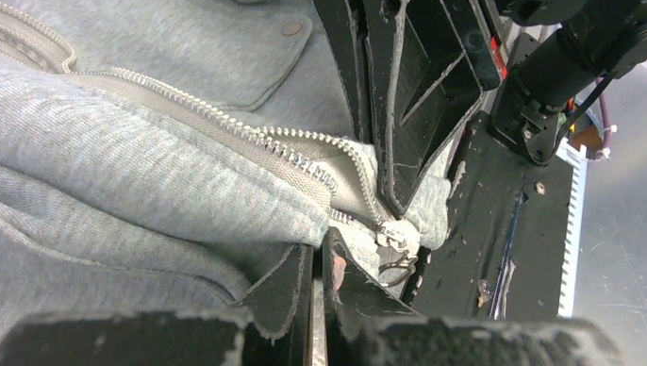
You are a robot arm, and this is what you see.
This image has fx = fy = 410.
### From where the camera is, is the spot at pixel (634,106) the more distant one compared to the zipper slider at (396,237)?
A. No
B. Yes
B. Yes

### how much further back is the spot at pixel (404,144) compared to the spot at pixel (71,143)
A. 2.9 cm
B. 5.5 cm
B. 5.5 cm

